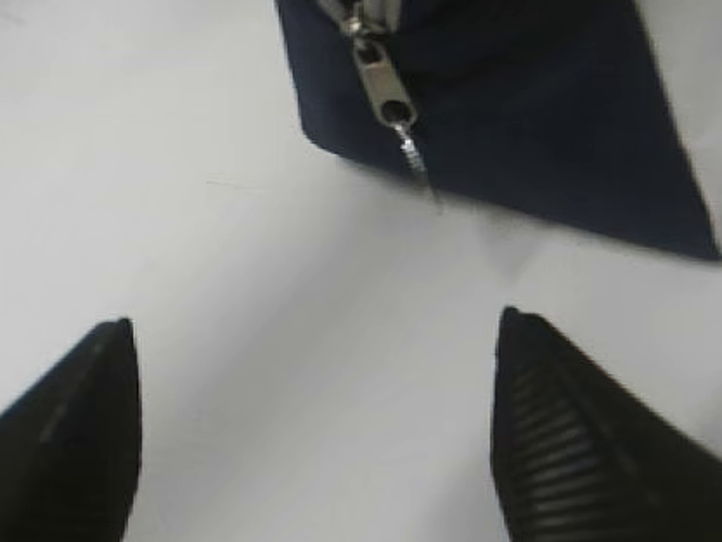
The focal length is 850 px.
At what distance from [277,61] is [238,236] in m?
0.091

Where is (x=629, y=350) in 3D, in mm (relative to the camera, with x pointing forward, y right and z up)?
(223, 68, -20)

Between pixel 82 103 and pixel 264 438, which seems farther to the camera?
pixel 82 103

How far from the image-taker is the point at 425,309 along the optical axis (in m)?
0.251

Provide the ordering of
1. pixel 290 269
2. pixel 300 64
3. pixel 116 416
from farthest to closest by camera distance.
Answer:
pixel 290 269 → pixel 300 64 → pixel 116 416

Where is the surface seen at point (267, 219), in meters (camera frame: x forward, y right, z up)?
(0.294, -0.033, 0.018)

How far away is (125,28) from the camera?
40.2 centimetres

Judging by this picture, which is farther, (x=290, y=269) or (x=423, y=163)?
(x=290, y=269)

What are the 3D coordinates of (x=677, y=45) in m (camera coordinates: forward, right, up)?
(0.190, 0.070, 0.050)

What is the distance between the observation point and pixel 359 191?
0.287m

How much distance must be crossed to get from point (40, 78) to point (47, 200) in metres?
0.092

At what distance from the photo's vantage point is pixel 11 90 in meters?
0.404

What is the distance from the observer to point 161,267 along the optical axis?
29.7cm

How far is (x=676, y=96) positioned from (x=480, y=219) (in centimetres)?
8.1

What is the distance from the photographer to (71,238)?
32.4cm

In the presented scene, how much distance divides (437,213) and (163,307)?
9.7 cm

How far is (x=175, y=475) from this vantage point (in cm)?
24.7

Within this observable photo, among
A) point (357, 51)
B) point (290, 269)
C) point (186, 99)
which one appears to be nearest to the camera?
point (357, 51)

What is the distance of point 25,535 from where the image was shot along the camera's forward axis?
79 millimetres

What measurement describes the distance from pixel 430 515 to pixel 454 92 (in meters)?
0.103

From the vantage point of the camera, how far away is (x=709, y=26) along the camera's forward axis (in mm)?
190

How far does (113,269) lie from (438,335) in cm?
12.8

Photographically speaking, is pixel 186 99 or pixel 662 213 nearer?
pixel 662 213
